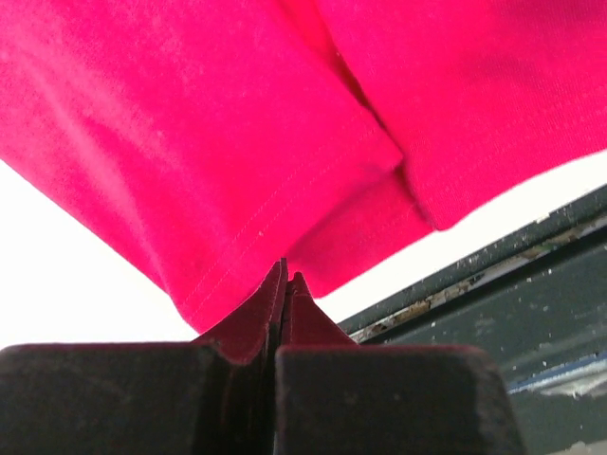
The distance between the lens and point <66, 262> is 19.0 centimetres.
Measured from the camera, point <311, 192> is 13.3 centimetres away.
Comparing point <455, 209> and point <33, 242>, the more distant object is point <33, 242>.
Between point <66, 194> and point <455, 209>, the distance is 15.8 centimetres.
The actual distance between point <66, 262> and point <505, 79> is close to 21.1 centimetres.
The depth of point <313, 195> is 13.3 centimetres.
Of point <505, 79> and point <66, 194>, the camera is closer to point <505, 79>.
